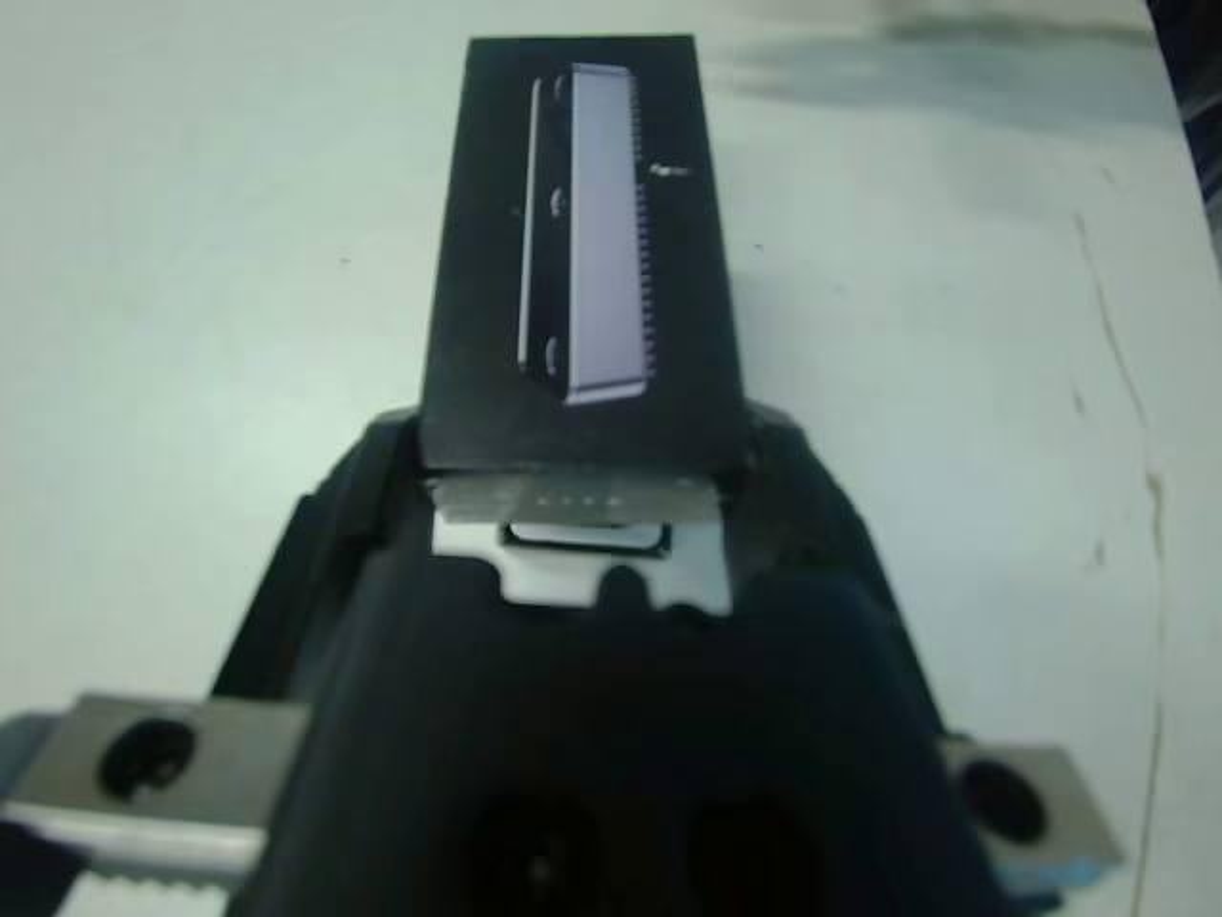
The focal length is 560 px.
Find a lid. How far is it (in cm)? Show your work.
Pixel: (583, 247)
Edges: (440, 269), (726, 269)
Size in the image = 726 − 440 = 286 px
True size ≈ 5.3 cm
Distance = focal length × true size / size in the image = 560 × 5.3 / 286 = 10.4 cm
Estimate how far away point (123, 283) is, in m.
0.20
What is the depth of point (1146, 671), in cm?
16.5
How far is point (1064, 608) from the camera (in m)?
0.17
